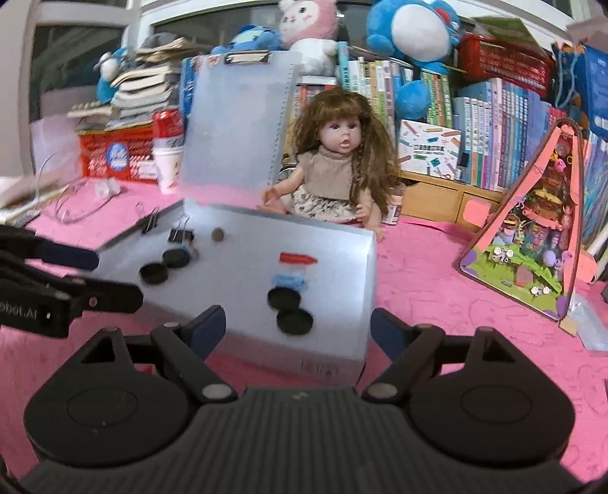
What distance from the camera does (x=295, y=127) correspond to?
459 mm

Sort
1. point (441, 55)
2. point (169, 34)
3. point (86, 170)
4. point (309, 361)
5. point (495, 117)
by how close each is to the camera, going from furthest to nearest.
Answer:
point (86, 170)
point (169, 34)
point (441, 55)
point (495, 117)
point (309, 361)

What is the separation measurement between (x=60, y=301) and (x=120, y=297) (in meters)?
0.054

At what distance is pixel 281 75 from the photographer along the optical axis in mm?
465

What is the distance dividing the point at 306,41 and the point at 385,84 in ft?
0.663

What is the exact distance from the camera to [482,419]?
0.133 feet

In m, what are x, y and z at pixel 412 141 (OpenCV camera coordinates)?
(0.208, -0.186, 0.472)

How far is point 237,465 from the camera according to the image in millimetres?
35

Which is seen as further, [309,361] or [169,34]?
[169,34]

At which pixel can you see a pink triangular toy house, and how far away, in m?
(532, 236), 0.280 m

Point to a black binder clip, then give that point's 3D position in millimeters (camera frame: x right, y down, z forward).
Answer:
(179, 235), at (-163, -10, 360)

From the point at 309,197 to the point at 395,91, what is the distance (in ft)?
0.934

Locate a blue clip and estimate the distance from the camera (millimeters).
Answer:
(289, 282), 297 millimeters

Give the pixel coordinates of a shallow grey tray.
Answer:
[243,262]

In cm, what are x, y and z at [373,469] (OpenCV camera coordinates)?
(1.2, 3.7, 3.4)

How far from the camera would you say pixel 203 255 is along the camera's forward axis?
34.2 centimetres

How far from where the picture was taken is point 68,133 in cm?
58.1

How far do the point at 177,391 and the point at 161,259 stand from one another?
0.304 meters

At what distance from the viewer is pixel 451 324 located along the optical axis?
0.869ft

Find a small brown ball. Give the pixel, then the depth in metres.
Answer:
(217, 235), 0.376 metres

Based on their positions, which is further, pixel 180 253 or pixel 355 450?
pixel 180 253

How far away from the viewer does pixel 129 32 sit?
0.643 meters
